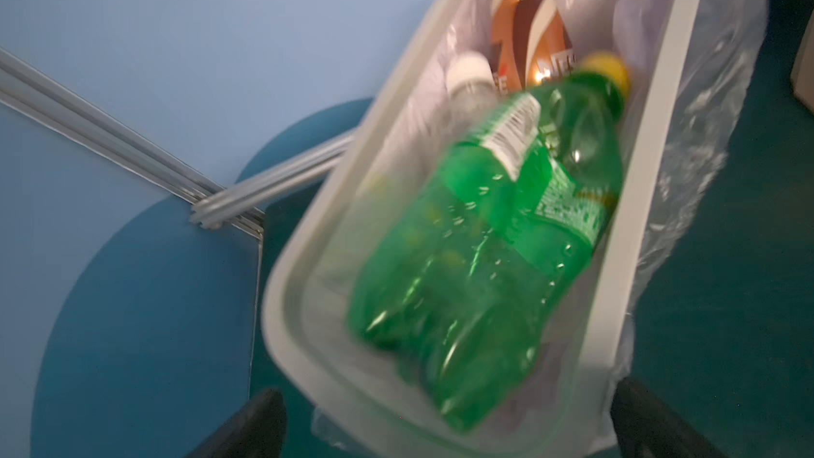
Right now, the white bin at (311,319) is 7.8 cm from the gripper tips.
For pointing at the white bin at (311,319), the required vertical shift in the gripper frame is down.
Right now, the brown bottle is 16.5 cm from the gripper tips.
